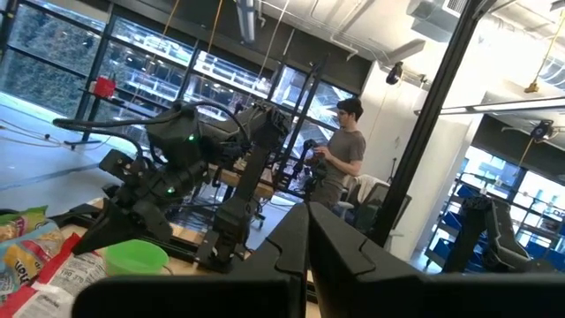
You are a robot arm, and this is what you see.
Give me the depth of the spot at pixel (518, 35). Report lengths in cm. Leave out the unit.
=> 267.2
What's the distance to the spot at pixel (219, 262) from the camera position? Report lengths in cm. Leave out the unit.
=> 71.0
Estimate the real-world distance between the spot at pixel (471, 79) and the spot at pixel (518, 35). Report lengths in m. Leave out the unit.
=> 0.773
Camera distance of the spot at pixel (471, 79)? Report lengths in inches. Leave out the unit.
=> 134.5
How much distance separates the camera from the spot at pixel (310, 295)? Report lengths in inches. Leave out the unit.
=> 29.2
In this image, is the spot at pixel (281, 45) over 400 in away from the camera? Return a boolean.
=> False
